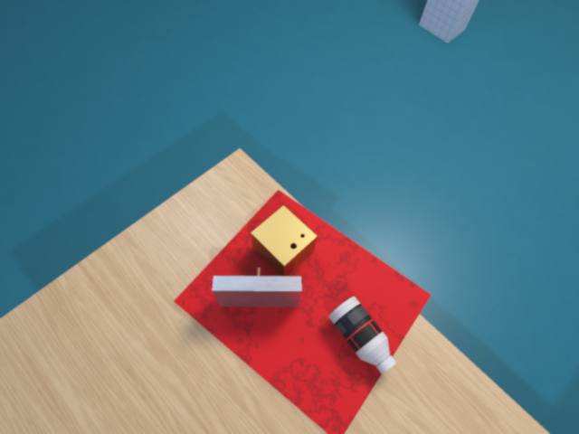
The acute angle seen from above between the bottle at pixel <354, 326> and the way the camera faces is 38 degrees.
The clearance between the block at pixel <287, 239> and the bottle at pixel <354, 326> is 10 centimeters.
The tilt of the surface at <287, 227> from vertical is 90 degrees.
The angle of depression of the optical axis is 63 degrees.
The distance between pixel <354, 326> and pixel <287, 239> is 18 centimeters.
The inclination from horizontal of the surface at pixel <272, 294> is 88 degrees.
